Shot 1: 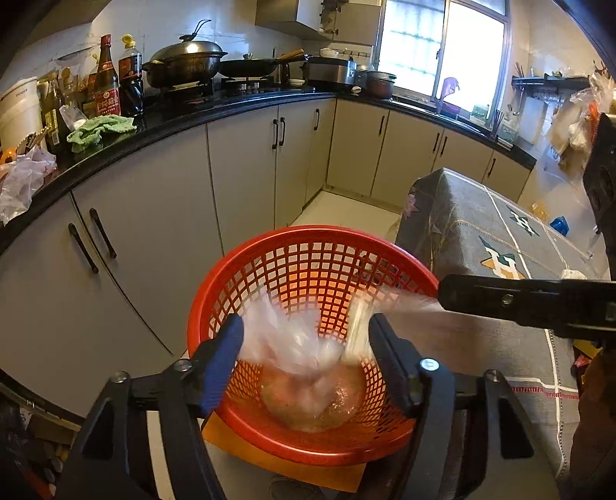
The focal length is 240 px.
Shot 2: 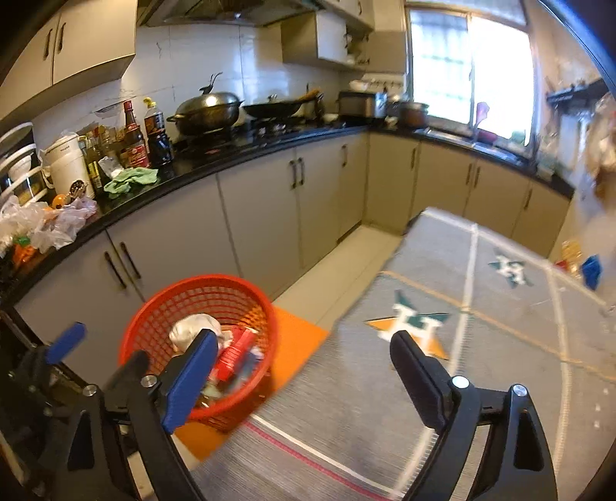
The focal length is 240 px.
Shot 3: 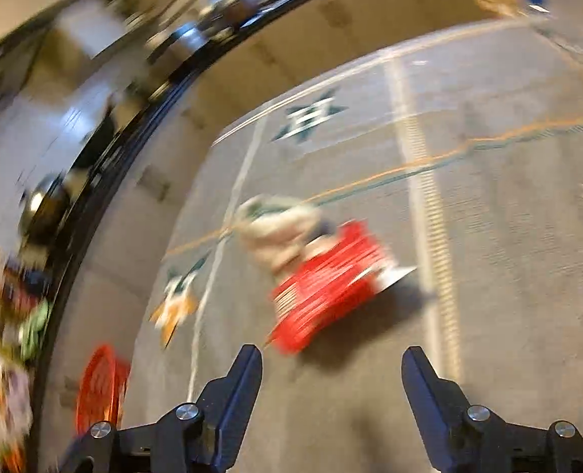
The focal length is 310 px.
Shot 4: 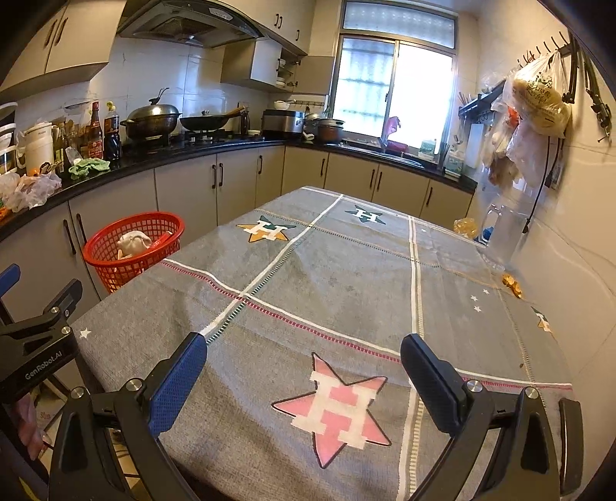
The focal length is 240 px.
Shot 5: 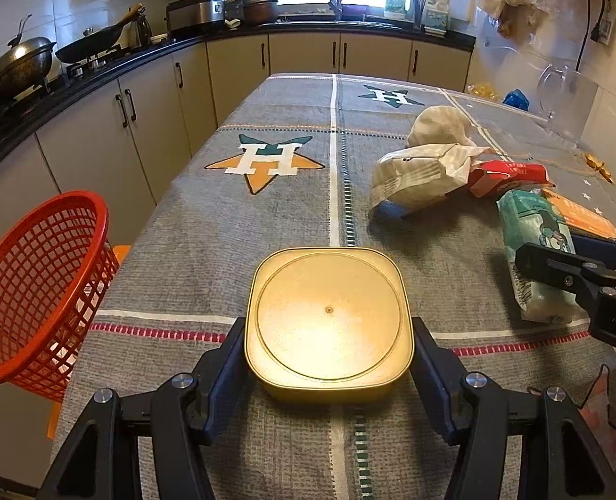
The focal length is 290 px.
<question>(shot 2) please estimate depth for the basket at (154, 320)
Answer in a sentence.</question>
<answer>Relative to the camera, the basket at (154, 320) sits at a depth of 28.2 centimetres.</answer>
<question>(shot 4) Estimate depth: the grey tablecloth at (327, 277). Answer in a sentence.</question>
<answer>The distance between the lens and the grey tablecloth at (327, 277) is 32.4 centimetres.</answer>
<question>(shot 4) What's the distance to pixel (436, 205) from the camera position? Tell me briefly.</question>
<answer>Pixel (436, 205) is at a depth of 140.6 centimetres.</answer>
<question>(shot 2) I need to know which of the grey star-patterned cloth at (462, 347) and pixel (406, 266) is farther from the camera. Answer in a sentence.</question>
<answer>Comparing how far the grey star-patterned cloth at (462, 347) and pixel (406, 266) are from the camera, the farther is pixel (406, 266).</answer>
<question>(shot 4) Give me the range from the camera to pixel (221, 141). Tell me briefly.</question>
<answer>The photo places pixel (221, 141) at a depth of 120.5 centimetres.</answer>
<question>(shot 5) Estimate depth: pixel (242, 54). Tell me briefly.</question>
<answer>The distance between the lens and pixel (242, 54) is 125.5 centimetres.</answer>
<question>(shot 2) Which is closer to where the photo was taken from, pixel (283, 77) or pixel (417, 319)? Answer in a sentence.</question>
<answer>When pixel (283, 77) and pixel (417, 319) are compared by distance to the camera, the closer is pixel (417, 319).</answer>
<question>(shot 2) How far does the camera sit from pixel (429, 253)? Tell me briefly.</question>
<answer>The camera is separated from pixel (429, 253) by 34.5 centimetres.</answer>
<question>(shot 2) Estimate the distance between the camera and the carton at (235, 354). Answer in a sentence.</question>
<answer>From the lens, the carton at (235, 354) is about 23.5 centimetres away.</answer>
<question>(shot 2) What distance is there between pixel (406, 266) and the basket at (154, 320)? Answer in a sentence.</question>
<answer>The 3D distance between pixel (406, 266) and the basket at (154, 320) comes to 37.2 centimetres.</answer>
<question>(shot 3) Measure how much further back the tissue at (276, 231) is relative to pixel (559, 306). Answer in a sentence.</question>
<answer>From the viewpoint, the tissue at (276, 231) is farther than pixel (559, 306) by approximately 10.4 centimetres.</answer>
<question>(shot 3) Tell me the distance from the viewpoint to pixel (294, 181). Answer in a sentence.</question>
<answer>The estimated depth of pixel (294, 181) from the camera is 31.9 centimetres.</answer>
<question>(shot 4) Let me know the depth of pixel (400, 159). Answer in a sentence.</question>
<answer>As far as I can tell, pixel (400, 159) is 159.1 centimetres from the camera.</answer>
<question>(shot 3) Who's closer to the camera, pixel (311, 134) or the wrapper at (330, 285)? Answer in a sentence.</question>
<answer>Of pixel (311, 134) and the wrapper at (330, 285), the shallower in depth is the wrapper at (330, 285).</answer>
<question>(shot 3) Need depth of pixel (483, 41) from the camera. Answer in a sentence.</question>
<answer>The distance between the camera and pixel (483, 41) comes out to 27.9 centimetres.</answer>
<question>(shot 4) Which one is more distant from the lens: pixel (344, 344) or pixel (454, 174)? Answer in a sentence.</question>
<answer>Comparing pixel (454, 174) and pixel (344, 344), the more distant object is pixel (454, 174).</answer>
